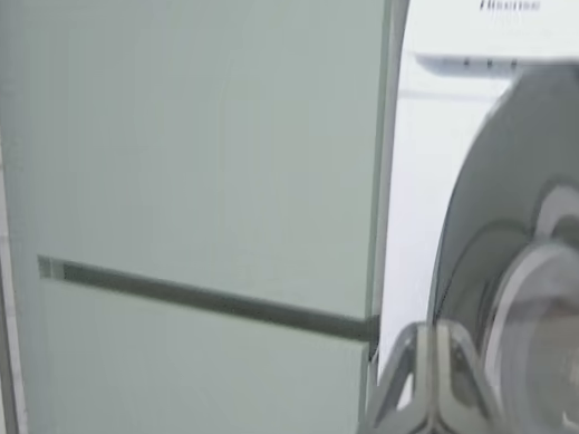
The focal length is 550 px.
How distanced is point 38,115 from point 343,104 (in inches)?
18.02

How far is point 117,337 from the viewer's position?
32.21 inches

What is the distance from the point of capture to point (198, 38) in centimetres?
66.8

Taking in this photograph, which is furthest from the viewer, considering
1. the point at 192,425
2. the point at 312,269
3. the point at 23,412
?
the point at 23,412

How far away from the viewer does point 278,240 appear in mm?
637

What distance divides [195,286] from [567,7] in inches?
20.28

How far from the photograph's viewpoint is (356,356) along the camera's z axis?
0.598m

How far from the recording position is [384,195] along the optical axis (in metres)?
0.558

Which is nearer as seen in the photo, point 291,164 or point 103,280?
point 291,164

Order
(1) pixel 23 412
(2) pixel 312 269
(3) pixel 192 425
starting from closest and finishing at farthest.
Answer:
(2) pixel 312 269 → (3) pixel 192 425 → (1) pixel 23 412

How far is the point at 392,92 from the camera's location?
54.9 cm

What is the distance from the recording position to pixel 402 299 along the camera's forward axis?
1.819 feet

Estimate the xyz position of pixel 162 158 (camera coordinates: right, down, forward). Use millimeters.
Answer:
(-143, -66, 721)

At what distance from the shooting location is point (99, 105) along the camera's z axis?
0.770 meters

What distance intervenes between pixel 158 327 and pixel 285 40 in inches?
15.62

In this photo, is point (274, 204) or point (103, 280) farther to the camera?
point (103, 280)

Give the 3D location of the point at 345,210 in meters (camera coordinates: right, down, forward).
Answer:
(0.057, -0.007, 0.583)

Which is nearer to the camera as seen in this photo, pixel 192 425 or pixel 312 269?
pixel 312 269

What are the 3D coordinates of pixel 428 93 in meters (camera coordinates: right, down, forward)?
(0.130, -0.119, 0.523)

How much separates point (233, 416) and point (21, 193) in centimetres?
43.7

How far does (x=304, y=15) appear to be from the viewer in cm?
58.7

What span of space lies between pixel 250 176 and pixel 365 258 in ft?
0.533

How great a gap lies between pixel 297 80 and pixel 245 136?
88 mm
